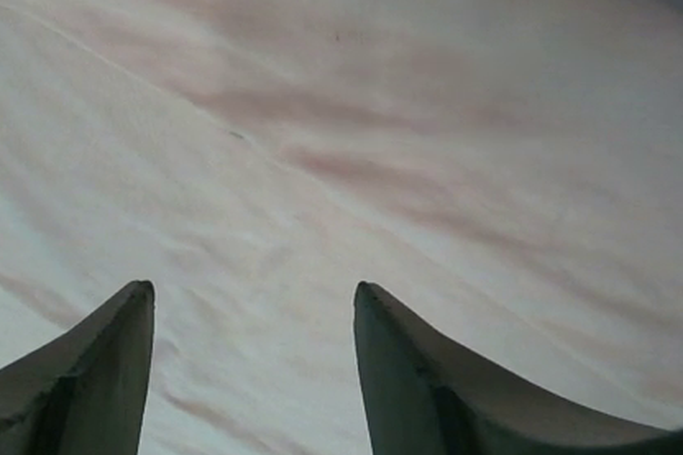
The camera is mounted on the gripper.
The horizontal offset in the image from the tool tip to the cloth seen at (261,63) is 3 mm to the right.
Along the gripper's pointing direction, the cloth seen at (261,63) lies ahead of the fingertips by 75 mm.
